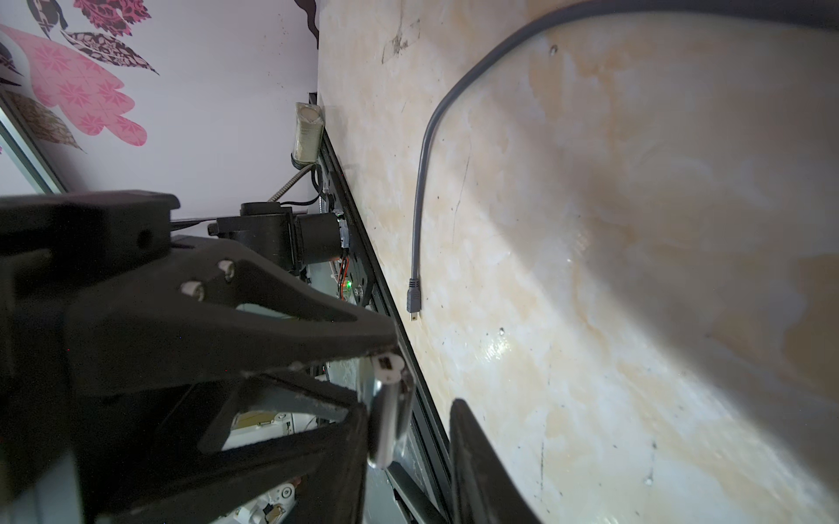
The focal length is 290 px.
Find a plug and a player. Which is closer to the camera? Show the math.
Plug: pixel (414, 305), depth ≈ 24.4 cm
Player: pixel (385, 422), depth ≈ 8.9 cm
Comparison: 8.9 < 24.4
Answer: player
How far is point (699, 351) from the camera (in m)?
0.086
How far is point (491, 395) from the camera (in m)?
0.174
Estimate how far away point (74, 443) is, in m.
0.066
